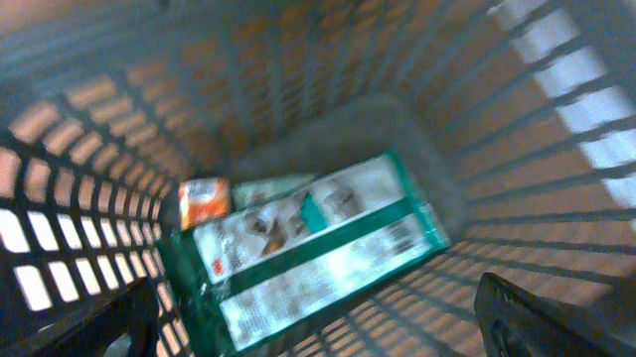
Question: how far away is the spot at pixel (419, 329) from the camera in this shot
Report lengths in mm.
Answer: 281

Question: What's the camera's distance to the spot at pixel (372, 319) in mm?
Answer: 323

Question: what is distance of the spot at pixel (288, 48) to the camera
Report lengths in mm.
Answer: 256

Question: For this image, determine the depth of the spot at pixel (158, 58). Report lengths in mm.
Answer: 201

